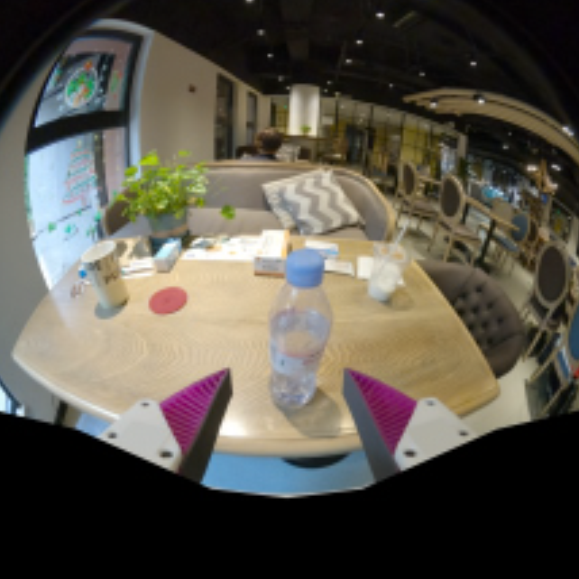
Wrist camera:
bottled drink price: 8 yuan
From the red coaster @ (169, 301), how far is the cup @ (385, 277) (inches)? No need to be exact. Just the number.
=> 18
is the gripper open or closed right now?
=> It's open.
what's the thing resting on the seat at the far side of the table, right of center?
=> It's a cushion with a grey and white zigzag pattern.
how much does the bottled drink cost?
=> The bottled drink costs 8 yuan.
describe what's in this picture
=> An open gripper with purple-lined fingers faces a clear bottle with a blue cap on a wooden table in a café-like room, with a potted plant, cups and a red disc also on the table.
